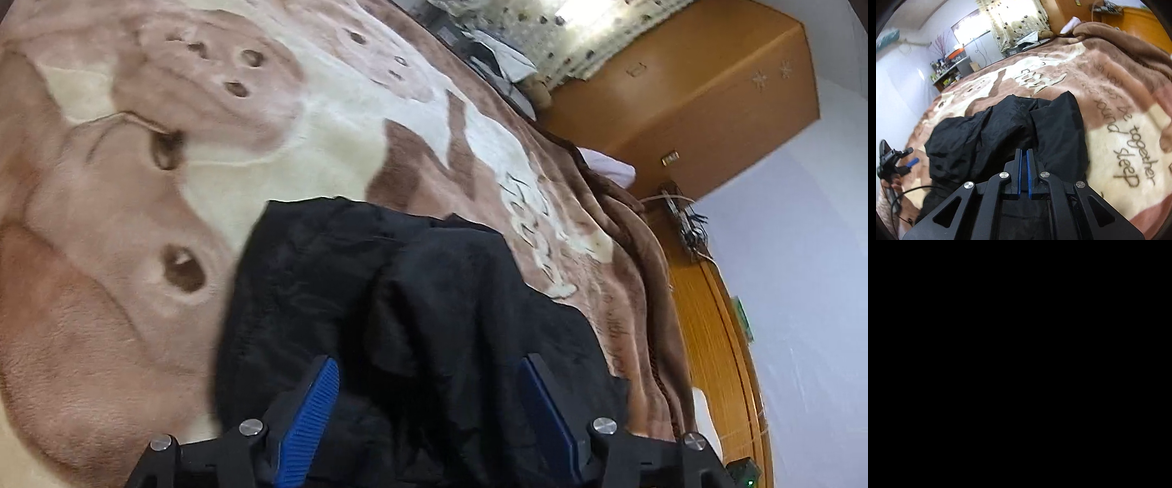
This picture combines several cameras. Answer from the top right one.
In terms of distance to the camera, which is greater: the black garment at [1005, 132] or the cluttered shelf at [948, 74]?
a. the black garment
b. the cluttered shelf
b. the cluttered shelf

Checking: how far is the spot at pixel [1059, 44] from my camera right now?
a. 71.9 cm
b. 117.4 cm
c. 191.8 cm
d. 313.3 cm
a. 71.9 cm

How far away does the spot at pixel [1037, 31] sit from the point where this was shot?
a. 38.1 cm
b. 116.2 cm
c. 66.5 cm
b. 116.2 cm

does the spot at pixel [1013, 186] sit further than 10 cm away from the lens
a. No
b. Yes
a. No

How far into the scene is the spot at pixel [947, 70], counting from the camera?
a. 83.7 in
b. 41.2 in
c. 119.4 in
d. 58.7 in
d. 58.7 in

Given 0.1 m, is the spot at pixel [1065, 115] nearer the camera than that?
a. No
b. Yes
a. No

